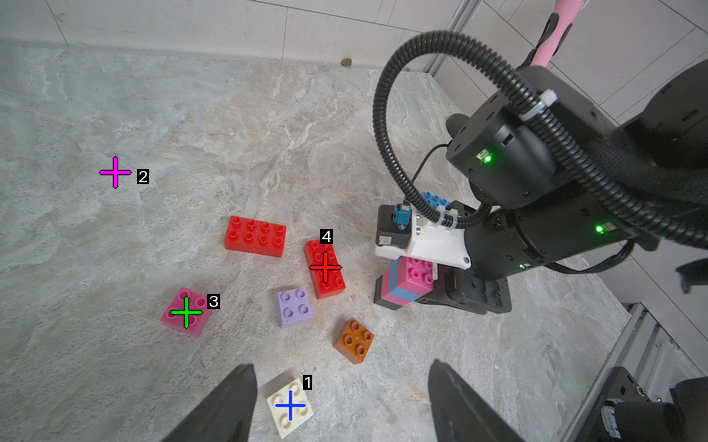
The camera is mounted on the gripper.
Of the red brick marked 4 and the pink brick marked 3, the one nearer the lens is the pink brick.
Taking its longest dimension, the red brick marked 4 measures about 62 mm.
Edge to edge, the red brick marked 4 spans 33 mm.
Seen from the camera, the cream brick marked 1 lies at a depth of 211 mm.
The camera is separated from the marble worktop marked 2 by 271 mm.
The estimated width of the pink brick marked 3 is 34 mm.
